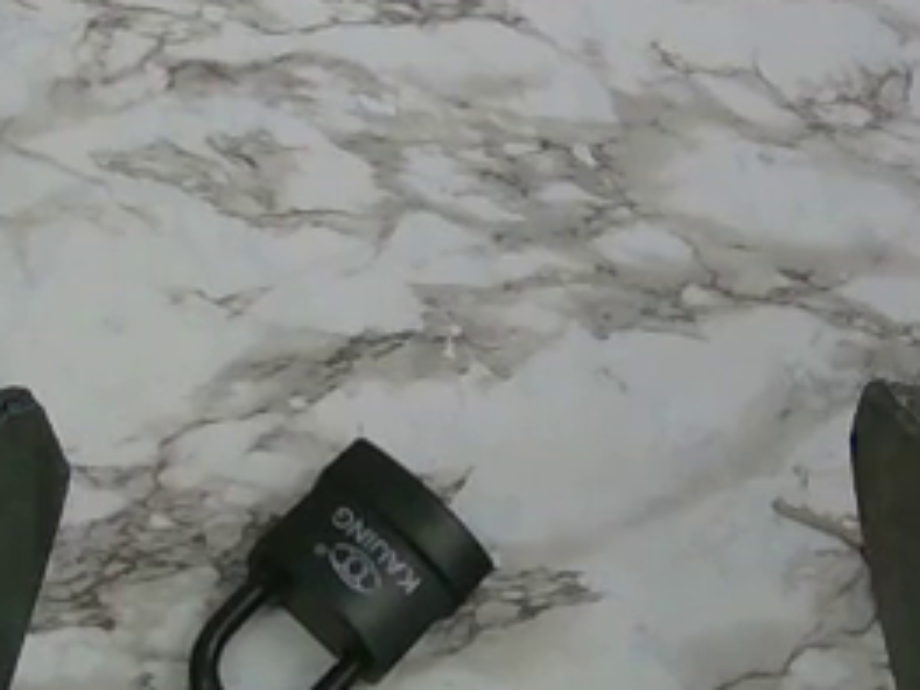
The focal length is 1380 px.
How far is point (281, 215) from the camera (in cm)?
47.9
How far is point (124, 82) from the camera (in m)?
0.49
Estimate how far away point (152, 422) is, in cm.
41.7
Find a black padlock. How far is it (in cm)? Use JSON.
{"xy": [372, 558], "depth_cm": 39.1}
